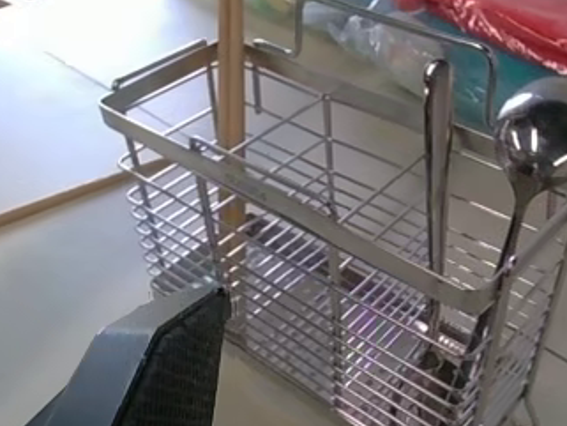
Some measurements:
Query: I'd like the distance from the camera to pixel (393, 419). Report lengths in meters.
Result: Approximately 0.327 m.
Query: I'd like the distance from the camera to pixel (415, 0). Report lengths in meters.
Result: Approximately 0.562 m.
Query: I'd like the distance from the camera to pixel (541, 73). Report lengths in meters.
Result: Approximately 0.493 m.
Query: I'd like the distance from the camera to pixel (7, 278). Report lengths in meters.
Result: Approximately 0.451 m.
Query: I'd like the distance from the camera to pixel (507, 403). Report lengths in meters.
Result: Approximately 0.325 m.
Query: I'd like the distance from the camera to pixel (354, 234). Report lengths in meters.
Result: Approximately 0.235 m.
